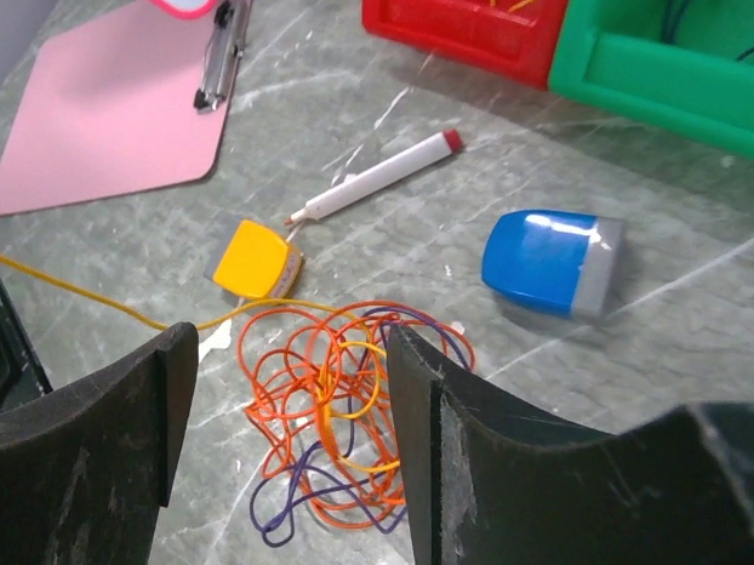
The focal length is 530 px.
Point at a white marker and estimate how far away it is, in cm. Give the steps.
Position in the image: (443, 146)
Endpoints: (285, 221), (458, 137)
Apparent size = √((458 - 285)² + (221 - 137)²) = 192 px
Physical size ≈ 10.9 cm
Distance from the camera = focal length · physical size / apparent size = 530 · 10.9 / 192 = 30.1 cm
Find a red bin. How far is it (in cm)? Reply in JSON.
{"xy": [435, 16], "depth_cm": 26.8}
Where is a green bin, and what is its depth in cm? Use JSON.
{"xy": [681, 86], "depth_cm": 19.5}
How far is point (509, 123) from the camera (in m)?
0.272
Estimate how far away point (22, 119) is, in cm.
56.2
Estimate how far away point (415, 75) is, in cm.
31.3
